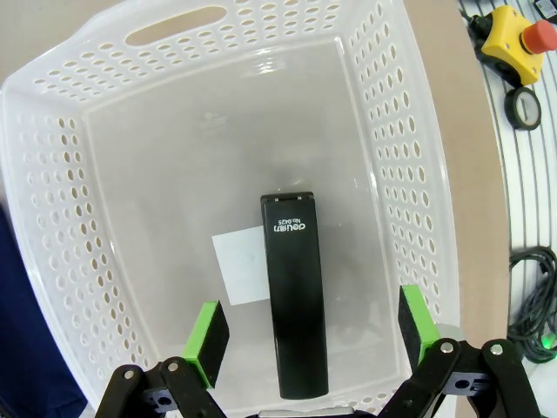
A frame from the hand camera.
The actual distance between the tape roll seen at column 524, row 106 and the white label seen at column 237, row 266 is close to 0.391 m.
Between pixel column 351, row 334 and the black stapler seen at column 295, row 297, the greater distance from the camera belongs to pixel column 351, row 334.
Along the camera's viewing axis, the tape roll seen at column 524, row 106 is 0.299 m out.
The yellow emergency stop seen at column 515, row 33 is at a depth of 0.250 m.
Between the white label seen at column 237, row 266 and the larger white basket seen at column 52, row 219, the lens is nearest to the larger white basket.
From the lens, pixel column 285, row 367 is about 0.162 m away.
